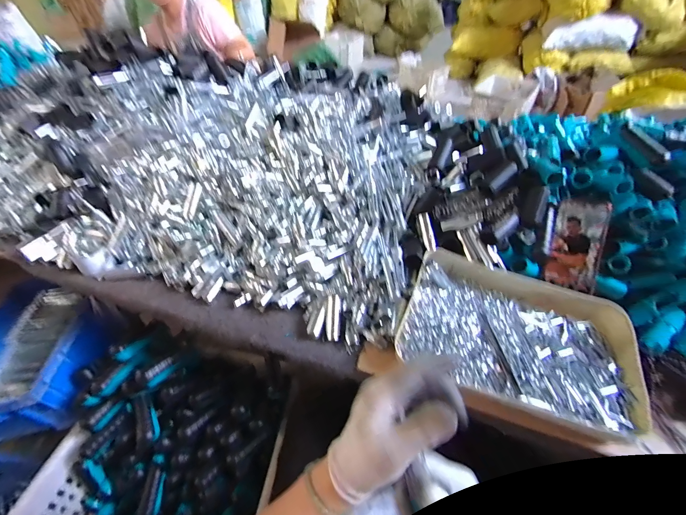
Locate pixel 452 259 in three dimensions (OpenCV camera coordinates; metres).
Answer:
(0.195, 0.004, 0.558)

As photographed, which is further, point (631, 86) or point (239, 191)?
point (631, 86)

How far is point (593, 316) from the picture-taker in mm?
523

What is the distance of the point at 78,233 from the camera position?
62.8 cm

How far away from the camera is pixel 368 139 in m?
0.739

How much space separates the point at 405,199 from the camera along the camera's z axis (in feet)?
1.995

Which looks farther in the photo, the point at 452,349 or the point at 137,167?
the point at 137,167

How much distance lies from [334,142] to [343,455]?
589mm

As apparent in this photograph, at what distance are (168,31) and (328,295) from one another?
1.768m

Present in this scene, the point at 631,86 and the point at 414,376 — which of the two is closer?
the point at 414,376

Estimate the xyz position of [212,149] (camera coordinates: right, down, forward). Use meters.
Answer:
(-0.286, -0.237, 0.687)

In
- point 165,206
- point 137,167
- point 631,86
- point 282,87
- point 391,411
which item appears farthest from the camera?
point 631,86

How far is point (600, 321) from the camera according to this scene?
1.696 feet

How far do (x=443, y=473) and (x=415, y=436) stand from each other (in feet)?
0.396

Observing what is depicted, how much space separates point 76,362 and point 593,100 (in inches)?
119.23

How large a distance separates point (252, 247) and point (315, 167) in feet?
0.684

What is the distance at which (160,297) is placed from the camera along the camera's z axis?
0.577 meters

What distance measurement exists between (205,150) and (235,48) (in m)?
1.232

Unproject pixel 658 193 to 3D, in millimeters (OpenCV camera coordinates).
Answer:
(554, -113, 548)

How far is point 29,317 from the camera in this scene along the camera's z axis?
837 mm

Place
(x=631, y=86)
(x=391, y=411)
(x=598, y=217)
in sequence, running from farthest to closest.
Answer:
(x=631, y=86) > (x=598, y=217) > (x=391, y=411)

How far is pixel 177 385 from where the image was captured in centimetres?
65.7

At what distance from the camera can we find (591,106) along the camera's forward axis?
2.153 m
